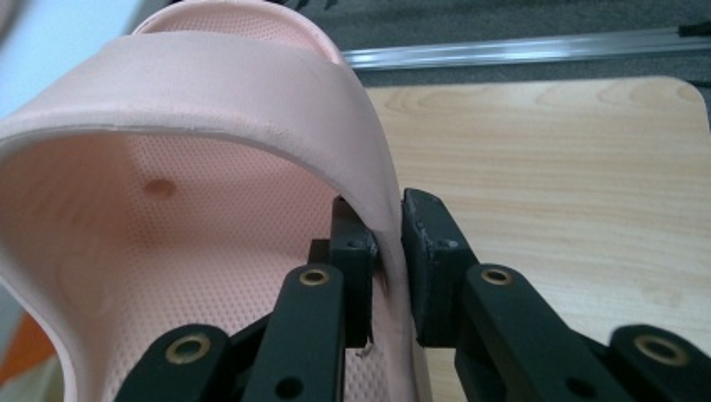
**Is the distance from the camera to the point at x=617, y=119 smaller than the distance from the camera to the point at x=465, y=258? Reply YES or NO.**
NO

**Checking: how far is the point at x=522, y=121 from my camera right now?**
The image puts the point at x=522, y=121 at a depth of 27.9cm.

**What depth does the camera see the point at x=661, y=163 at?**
From the viewpoint of this photo, the point at x=661, y=163 is 23.7cm away.

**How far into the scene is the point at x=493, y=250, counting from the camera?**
The z-distance from the camera to the point at x=493, y=250 is 24.7cm.

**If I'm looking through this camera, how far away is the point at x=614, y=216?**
Measured from the camera, the point at x=614, y=216 is 23.2cm away.

